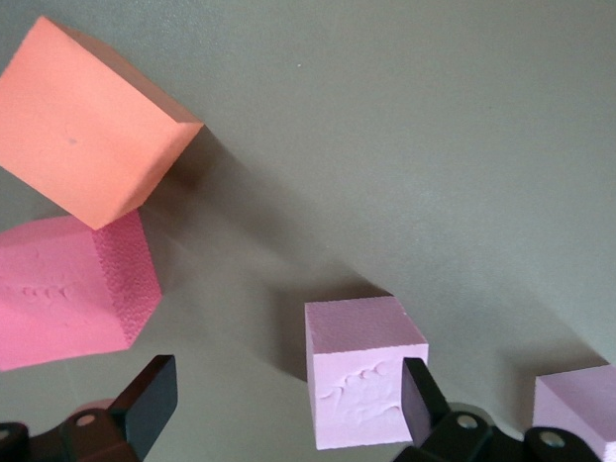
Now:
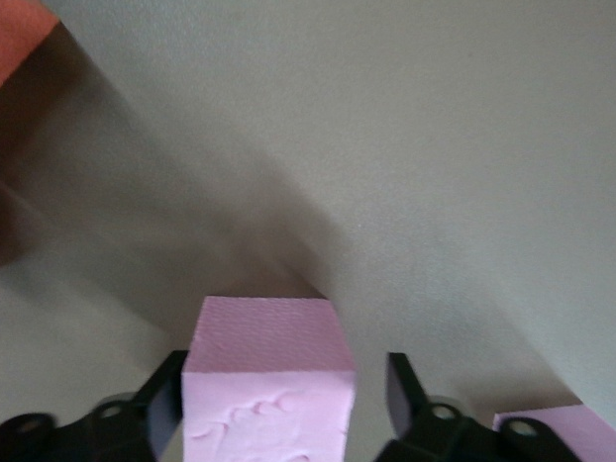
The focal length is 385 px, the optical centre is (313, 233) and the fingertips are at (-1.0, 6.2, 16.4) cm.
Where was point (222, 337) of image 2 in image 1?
[328, 330]
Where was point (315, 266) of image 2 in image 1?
[384, 273]
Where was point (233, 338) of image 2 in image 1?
[336, 330]
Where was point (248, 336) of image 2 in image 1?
[346, 328]
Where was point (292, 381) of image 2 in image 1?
[384, 354]
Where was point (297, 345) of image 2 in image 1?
[382, 330]
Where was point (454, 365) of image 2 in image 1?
[498, 339]
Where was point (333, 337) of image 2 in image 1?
[408, 323]
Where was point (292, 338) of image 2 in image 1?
[377, 326]
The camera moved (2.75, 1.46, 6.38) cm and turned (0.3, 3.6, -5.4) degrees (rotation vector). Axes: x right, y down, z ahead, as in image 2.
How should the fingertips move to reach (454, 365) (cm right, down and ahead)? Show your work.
In image 1: (498, 339)
Lens distortion: small, but the parallax is too slight for a reliable depth
Estimated depth ≈ 21.2 cm
Right of the camera = (x - centre x) · depth / focal length = (454 - 313) · 21.2 / 385 = 7.8 cm
Down from the camera = (y - centre y) · depth / focal length = (365 - 233) · 21.2 / 385 = 7.3 cm
From the fingertips = (right, down, depth) - fingertips = (7.8, 7.3, 21.2) - (-1.0, 6.2, 16.4) = (8.8, 1.1, 4.8) cm
Between the fingers? no
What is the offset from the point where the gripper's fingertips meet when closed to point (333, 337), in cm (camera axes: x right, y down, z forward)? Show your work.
In image 1: (408, 323)
Lens distortion: small
Corrected for the turn = (408, 323) rotated by (-0.3, -3.6, 5.4) degrees = (374, 331)
Disparity in x = 374 - 333 = 41 px
Pixels from centre = 374 - 313 = 61 px
Depth = (focal length · move right - pixels from centre · move ahead) / disparity = (385 · 2.75 - 61 · 6.38) / 41 = (1058.75 - 389.18) / 41 = 669.57 / 41 = 16.3 cm
Right of the camera = (x - centre x) · depth / focal length = (333 - 313) · 16.3 / 385 = 0.8 cm
Down from the camera = (y - centre y) · depth / focal length = (337 - 233) · 16.3 / 385 = 4.4 cm
From the fingertips = (right, down, depth) - fingertips = (0.8, 4.4, 16.3) - (-1.0, 6.2, 16.4) = (1.8, -1.8, -0.1) cm
Between the fingers? maybe
